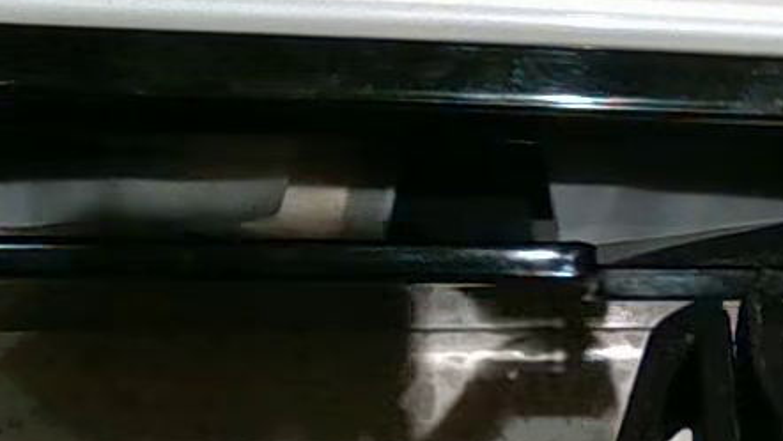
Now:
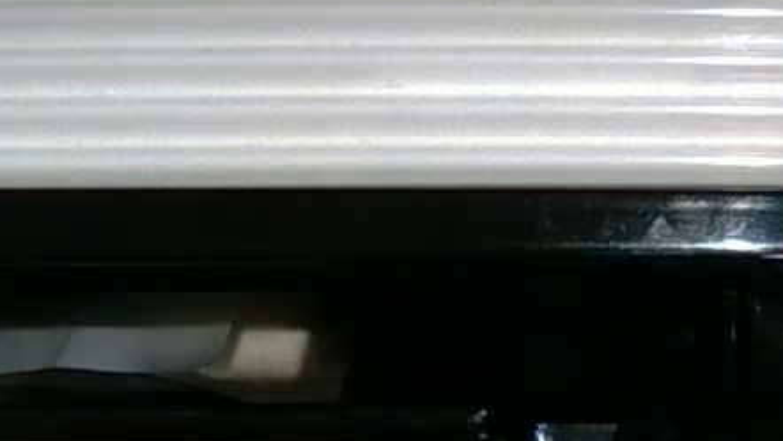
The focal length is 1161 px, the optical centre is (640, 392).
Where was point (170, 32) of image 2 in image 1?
out of view
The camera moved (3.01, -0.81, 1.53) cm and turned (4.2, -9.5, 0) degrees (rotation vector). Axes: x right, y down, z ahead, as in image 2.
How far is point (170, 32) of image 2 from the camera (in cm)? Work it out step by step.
In image 1: out of view, so can't triangulate
Estimated depth ≈ 10.9 cm
